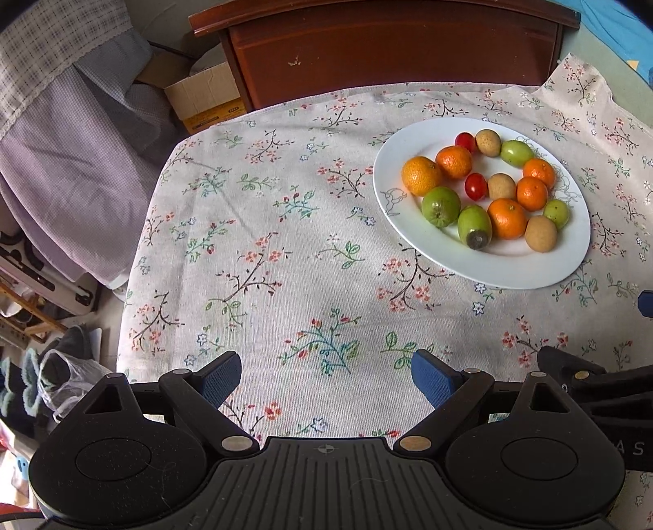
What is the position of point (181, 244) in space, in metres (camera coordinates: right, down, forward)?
(-0.136, -0.034, 0.258)

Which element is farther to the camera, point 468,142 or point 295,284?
point 468,142

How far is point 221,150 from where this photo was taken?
0.323 m

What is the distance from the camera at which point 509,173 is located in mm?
239

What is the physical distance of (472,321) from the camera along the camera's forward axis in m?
0.184

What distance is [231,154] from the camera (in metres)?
0.317

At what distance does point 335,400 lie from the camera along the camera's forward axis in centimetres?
17.6

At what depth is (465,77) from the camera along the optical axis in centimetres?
30.8

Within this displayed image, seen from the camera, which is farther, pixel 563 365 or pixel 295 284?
pixel 295 284

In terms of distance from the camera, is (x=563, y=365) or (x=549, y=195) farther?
(x=549, y=195)

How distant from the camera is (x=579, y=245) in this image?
0.185m

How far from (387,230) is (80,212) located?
1.688 ft

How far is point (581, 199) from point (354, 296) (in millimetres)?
234

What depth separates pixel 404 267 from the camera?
0.698ft

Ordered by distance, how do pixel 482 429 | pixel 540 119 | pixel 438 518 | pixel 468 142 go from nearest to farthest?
pixel 438 518
pixel 482 429
pixel 468 142
pixel 540 119

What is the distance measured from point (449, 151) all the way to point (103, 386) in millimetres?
272

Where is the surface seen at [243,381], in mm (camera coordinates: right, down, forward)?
(-56, 67, 188)

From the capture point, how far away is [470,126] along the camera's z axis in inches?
10.53

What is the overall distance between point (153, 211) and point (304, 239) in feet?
0.598

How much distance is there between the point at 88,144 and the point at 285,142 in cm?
33.3

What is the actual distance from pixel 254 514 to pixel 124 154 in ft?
1.685

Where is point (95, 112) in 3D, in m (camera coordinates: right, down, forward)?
(-0.346, -0.251, 0.302)

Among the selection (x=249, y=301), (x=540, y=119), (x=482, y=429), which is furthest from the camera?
(x=540, y=119)
